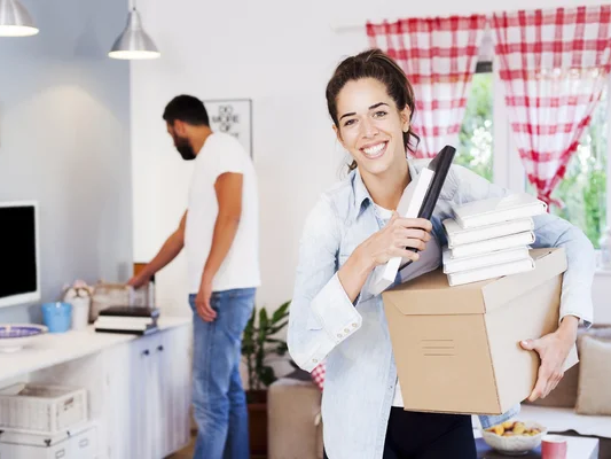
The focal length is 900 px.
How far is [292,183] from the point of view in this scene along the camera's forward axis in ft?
15.1

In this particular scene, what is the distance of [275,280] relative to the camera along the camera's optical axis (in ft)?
15.3

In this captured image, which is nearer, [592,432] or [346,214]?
[346,214]

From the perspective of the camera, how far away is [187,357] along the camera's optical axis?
4.32 meters

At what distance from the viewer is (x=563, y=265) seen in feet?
5.37

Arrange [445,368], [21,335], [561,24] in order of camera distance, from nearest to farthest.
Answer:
[445,368]
[21,335]
[561,24]

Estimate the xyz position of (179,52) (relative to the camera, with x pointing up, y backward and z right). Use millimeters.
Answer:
(950, -4795, -676)

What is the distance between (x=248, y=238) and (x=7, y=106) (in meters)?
1.18

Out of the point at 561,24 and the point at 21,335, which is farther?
the point at 561,24

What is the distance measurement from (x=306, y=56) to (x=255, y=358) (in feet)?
5.09

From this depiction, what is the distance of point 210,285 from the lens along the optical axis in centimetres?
358

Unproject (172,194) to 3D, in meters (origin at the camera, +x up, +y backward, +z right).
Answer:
(0.19, -4.84, -0.72)

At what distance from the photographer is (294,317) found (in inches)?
63.4

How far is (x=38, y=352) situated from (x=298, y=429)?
1132mm

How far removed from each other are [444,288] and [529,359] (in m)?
0.23

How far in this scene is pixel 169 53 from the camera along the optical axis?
4.81 m

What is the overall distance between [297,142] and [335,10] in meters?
0.69

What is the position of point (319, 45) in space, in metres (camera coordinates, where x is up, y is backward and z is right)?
(0.93, -4.54, 0.07)

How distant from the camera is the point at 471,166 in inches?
177

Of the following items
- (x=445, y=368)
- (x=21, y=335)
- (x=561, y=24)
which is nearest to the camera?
(x=445, y=368)

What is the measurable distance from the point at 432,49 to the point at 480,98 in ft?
1.20

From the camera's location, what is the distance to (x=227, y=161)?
3.64 m

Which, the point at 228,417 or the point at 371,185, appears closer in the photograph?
the point at 371,185
